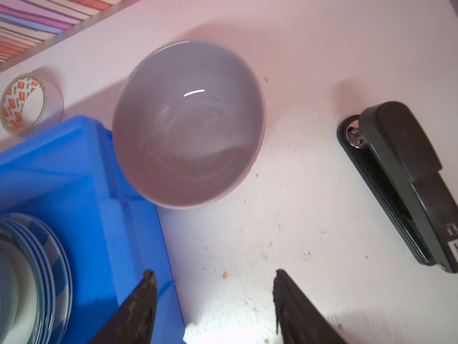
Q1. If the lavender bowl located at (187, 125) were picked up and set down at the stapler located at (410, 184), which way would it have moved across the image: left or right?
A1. Right

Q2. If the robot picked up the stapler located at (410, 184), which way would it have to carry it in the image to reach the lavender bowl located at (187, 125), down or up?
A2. Up

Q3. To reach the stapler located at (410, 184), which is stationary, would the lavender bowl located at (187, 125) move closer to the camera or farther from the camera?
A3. Closer

